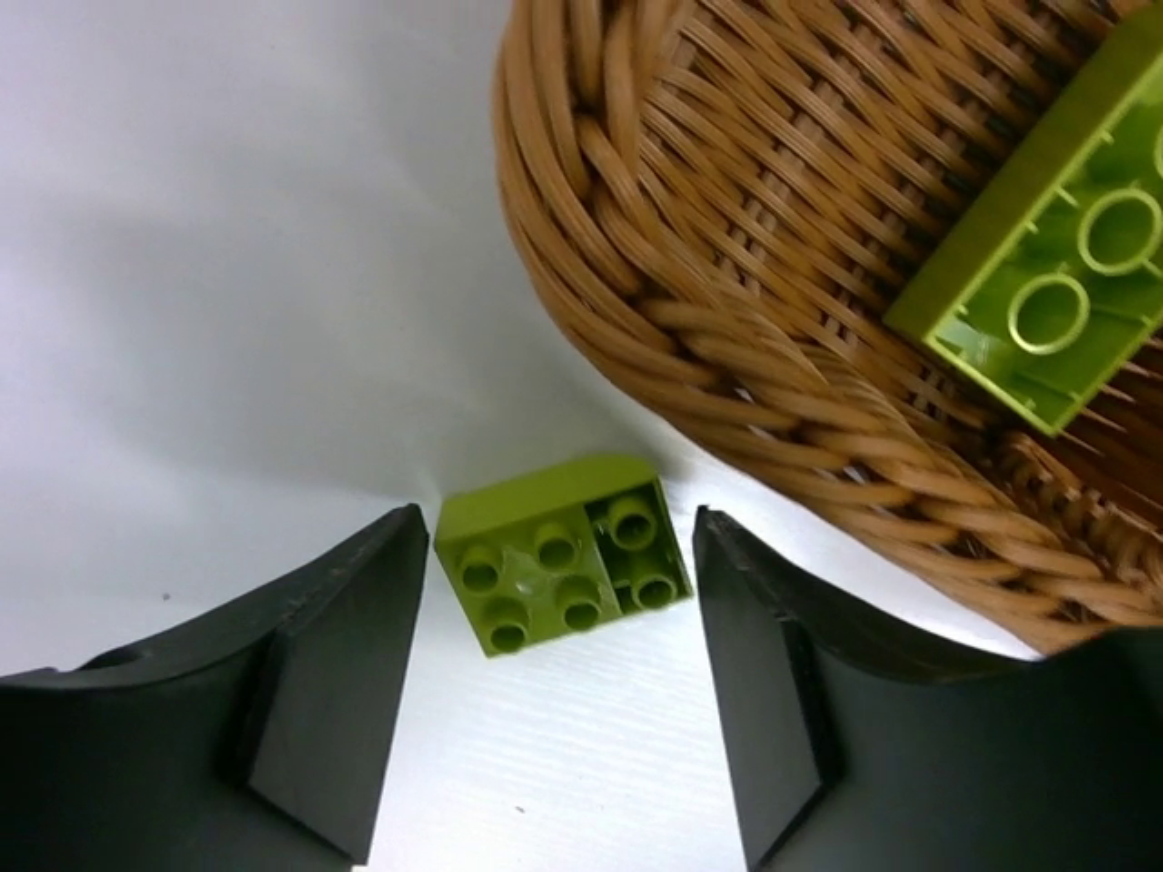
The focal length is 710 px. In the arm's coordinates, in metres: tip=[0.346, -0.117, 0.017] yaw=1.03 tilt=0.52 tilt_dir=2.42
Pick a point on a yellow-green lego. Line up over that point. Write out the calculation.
Yellow-green lego: pixel (564, 549)
Going straight down, the gripper lands at: (556, 525)
Offset right in the image ~ 0.002 m
Offset up in the image ~ -0.003 m
Image right, in the arm's axes = (cos(yaw), sin(yaw)) = (cos(1.03), sin(1.03)) = (0.515, 0.857)
Image up, in the arm's axes = (-sin(yaw), cos(yaw)) = (-0.857, 0.515)
Move = offset right * image right + offset up * image up = 0.002 * (0.515, 0.857) + (-0.003) * (-0.857, 0.515) = (0.004, 0.000) m
Target = tip + move = (0.346, -0.117) + (0.004, 0.000) = (0.350, -0.117) m
Length of the move = sqrt(0.004**2 + 0.000**2) = 0.004 m
Lined up to begin with (within 0.02 m)? 0.004 < 0.02, so yes
